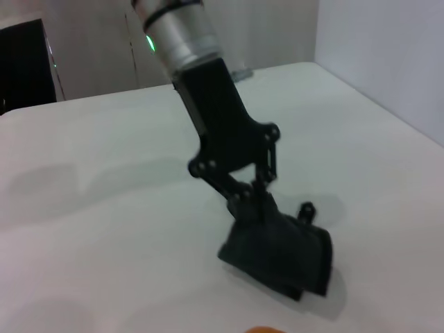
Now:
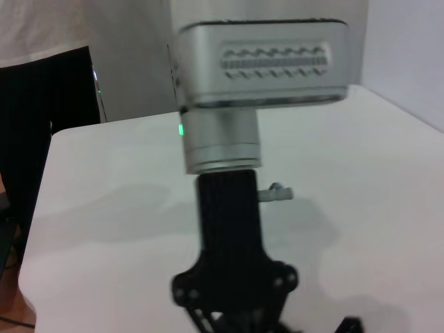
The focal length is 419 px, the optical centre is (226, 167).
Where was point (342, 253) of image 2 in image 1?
hidden
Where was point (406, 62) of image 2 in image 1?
[356, 41]
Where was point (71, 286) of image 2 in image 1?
[20, 271]
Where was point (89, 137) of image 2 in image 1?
[38, 117]
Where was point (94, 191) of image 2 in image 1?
[44, 173]
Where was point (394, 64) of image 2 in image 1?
[344, 42]
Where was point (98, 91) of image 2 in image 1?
[53, 66]
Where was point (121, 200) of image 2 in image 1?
[71, 182]
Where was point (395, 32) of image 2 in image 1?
[345, 11]
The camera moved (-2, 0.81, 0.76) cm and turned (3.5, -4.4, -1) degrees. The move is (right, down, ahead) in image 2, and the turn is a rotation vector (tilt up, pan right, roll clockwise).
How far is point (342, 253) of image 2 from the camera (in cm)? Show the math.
Match in image 1: hidden, so can't triangulate
Estimated depth: about 43.7 cm
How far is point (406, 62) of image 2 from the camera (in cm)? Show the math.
Match in image 1: (356, 41)
Lens distortion: small
With the camera's turn undone = (356, 41) rotated by (-3.5, 4.4, 1) degrees = (392, 68)
Disparity in x = 392 - 406 = -14 px
Pixels from centre = 392 - 226 = 166 px
Depth = (focal length * move right - pixels from centre * move ahead) / disparity = (419 * (-2) - 166 * 0.76) / (-14) = (-838 - 126.16) / (-14) = -964.16 / (-14) = 68.9 cm
